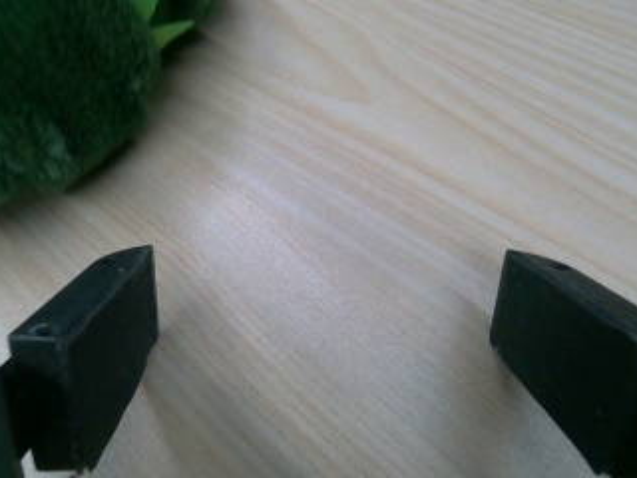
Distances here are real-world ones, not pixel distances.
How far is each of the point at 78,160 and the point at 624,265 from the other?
14.7 centimetres

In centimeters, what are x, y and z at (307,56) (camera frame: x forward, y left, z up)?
(15.3, 0.4, 6.5)

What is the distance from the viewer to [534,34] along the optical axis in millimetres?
165

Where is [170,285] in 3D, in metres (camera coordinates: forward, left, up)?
(0.108, 0.038, -0.012)

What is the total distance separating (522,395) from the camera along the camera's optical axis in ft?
0.336

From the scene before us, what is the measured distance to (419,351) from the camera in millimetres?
105

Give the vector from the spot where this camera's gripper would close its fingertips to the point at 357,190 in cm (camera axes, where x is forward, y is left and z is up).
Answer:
(1.4, -1.2, 2.1)

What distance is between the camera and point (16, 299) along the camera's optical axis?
0.103m

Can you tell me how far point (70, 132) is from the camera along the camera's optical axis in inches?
4.15

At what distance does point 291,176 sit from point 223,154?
0.072 ft

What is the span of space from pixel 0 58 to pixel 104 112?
0.087ft

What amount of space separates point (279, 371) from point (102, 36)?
0.310 ft

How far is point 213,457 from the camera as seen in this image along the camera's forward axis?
9.1cm

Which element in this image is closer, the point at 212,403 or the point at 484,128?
the point at 212,403

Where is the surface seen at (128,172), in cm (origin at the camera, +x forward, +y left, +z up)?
(12.4, 5.7, 2.0)

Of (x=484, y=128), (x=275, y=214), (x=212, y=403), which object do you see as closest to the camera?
(x=212, y=403)

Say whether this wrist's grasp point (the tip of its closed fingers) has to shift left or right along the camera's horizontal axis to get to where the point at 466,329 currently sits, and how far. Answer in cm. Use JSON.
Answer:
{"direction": "right", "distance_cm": 3.7}

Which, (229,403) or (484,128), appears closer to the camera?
(229,403)

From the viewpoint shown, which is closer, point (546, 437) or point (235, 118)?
point (546, 437)

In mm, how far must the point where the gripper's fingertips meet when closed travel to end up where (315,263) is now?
2

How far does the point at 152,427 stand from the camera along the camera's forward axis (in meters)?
0.093

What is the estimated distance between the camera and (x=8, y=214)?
0.115 meters

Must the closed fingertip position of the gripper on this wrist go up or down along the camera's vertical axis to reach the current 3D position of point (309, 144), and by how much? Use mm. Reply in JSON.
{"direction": "up", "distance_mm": 36}

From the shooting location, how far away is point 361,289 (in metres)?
0.112

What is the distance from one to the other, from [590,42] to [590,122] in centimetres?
4.1

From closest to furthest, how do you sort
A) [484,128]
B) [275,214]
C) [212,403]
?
[212,403], [275,214], [484,128]

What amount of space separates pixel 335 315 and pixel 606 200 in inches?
3.41
